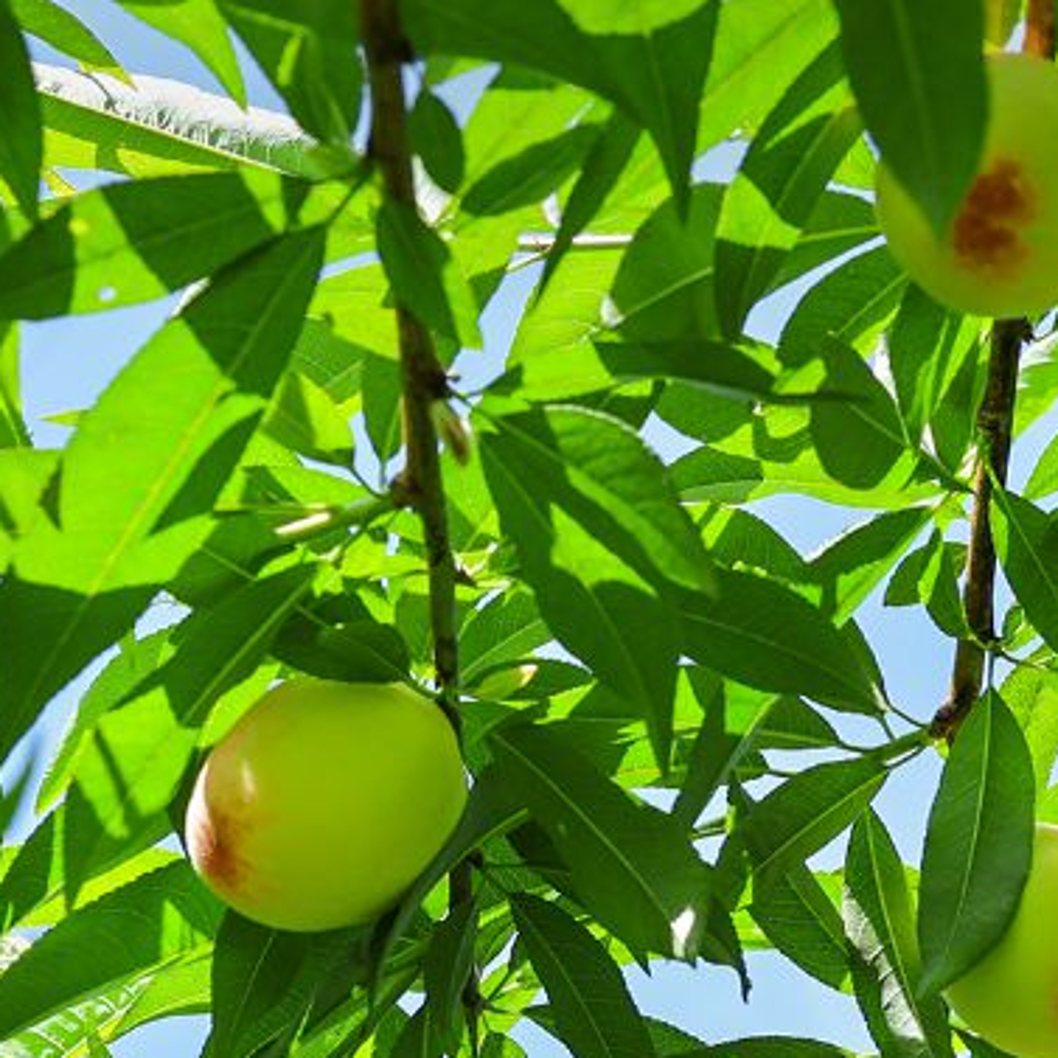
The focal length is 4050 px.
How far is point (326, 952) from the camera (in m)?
1.000
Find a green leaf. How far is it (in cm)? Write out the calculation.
Position in the image: (147, 472)
Edges: (1, 742), (304, 231)
Apparent size = √((304 − 1)² + (742 − 231)²) = 594 px
True size ≈ 12.6 cm
Depth = focal length × true size / apparent size = 4050 × 12.6 / 594 = 85.9 cm
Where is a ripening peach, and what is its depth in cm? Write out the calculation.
Position in the image: (324, 804)
Edges: (203, 879), (450, 725)
Apparent size = √((450 − 203)² + (879 − 725)²) = 291 px
True size ≈ 6.7 cm
Depth = focal length × true size / apparent size = 4050 × 6.7 / 291 = 93.2 cm
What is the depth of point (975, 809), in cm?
96.5
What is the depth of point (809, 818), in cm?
96.5
